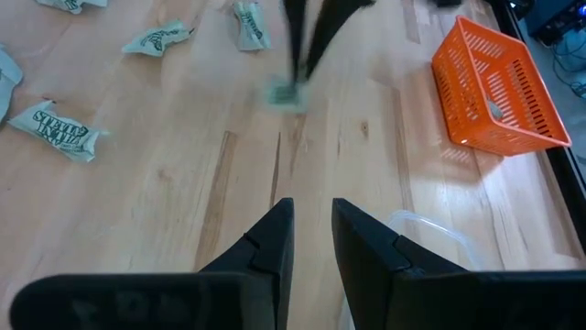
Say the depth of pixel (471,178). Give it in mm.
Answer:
Its depth is about 311mm.
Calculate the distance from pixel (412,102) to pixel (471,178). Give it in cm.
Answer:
~10cm
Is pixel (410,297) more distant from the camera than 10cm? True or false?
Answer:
false
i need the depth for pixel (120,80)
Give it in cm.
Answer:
The depth is 22cm.
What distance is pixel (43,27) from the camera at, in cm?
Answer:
Close to 22cm.
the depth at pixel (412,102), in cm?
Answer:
It's about 33cm away.
